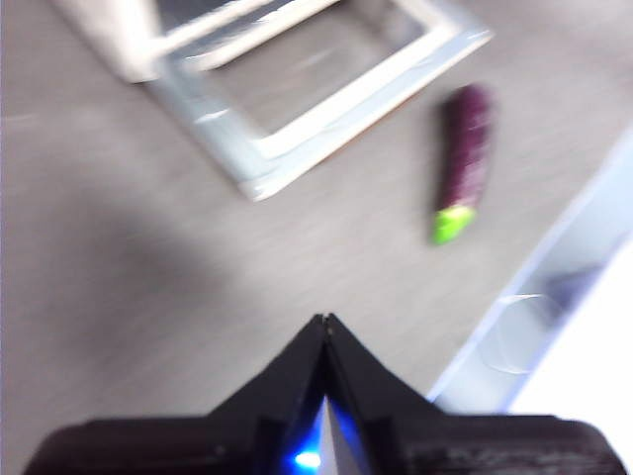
### Is it more than 14 cm from the camera to the spot at pixel column 30, row 304?
Yep

### i need the depth for the spot at pixel column 233, row 269
37.0 cm

### The spot at pixel column 135, row 142 is how far from the camera?
40.1 cm

